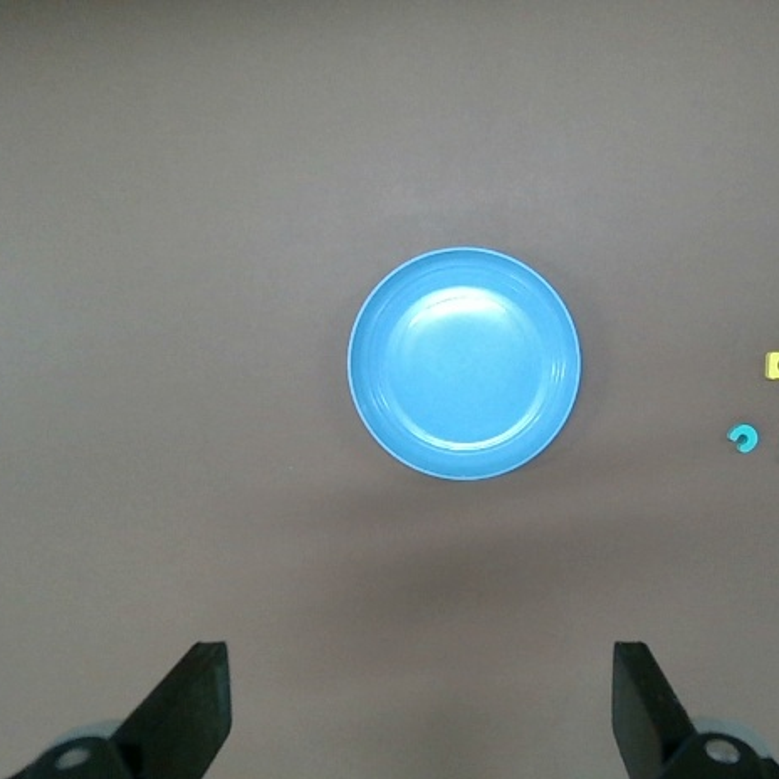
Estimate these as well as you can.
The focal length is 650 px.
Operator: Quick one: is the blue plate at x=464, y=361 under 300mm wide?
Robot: Yes
